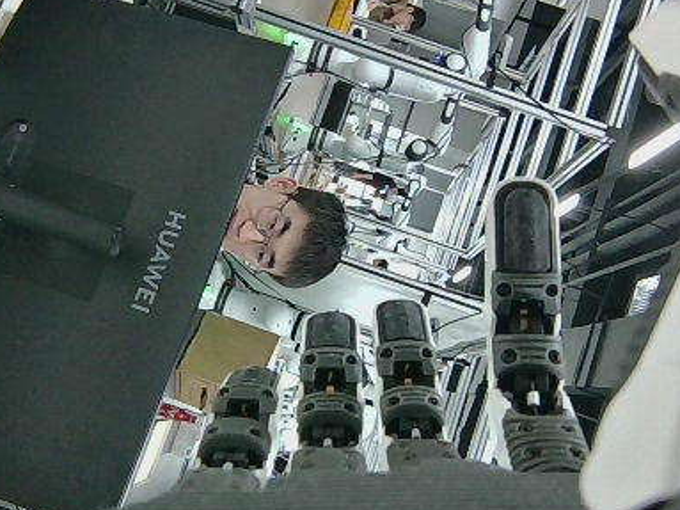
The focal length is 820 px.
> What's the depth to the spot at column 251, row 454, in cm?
About 20.1 cm from the camera.
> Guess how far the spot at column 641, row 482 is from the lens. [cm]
Its depth is about 9.8 cm.
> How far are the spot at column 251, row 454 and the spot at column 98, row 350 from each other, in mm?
roughly 635 mm
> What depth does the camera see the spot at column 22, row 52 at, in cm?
Looks like 89.4 cm.
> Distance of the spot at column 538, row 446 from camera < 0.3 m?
yep
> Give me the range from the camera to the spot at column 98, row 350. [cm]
Estimated at 79.9 cm.
